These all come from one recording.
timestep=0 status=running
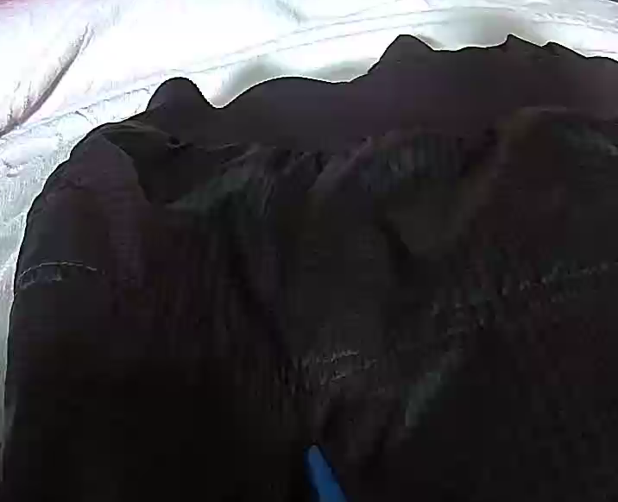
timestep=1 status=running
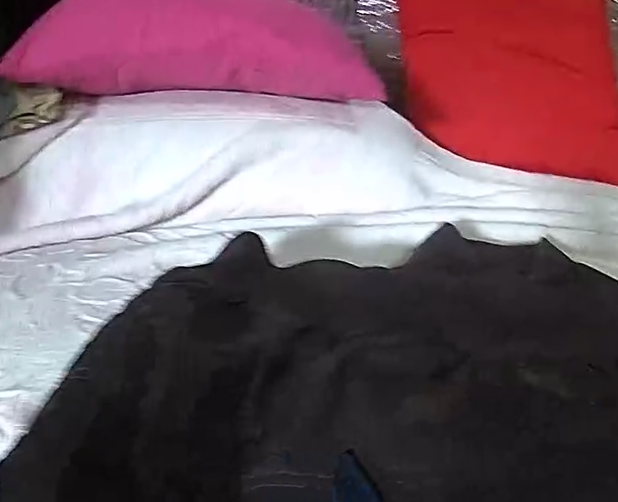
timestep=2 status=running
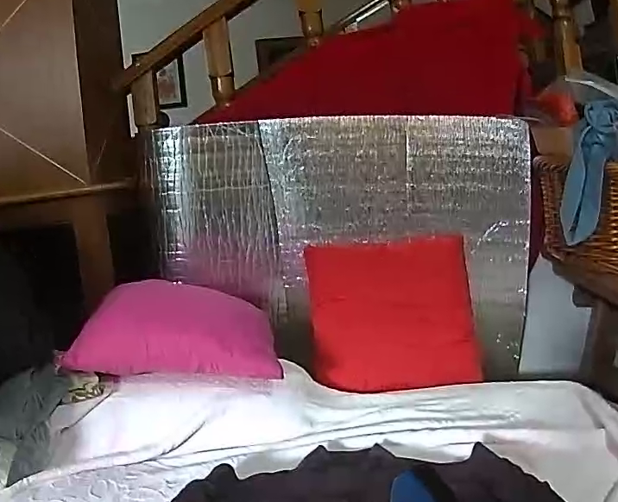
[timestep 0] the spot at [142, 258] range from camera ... 15.4 centimetres
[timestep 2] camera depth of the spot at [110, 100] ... 125.5 centimetres
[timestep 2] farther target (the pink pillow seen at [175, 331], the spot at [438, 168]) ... the spot at [438, 168]
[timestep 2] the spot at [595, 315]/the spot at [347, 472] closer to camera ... the spot at [347, 472]
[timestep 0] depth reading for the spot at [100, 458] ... 10.4 centimetres
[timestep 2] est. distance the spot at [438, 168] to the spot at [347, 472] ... 84.0 centimetres
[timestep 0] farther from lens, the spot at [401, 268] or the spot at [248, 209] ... the spot at [248, 209]
